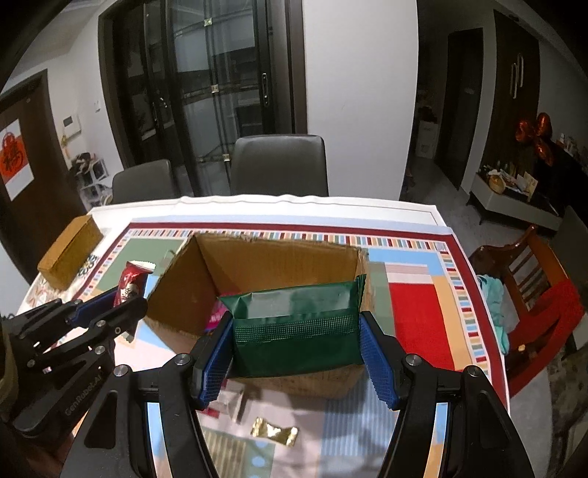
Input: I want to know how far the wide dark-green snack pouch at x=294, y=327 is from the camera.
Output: 10.7 centimetres
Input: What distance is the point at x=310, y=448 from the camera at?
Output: 21.2 centimetres
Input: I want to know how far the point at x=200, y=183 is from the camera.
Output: 163.0 centimetres
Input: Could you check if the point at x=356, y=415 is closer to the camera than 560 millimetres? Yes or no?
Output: Yes
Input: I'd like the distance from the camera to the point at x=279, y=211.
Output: 58.7 centimetres
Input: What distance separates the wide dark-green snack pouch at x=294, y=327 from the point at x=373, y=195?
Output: 140.6 centimetres
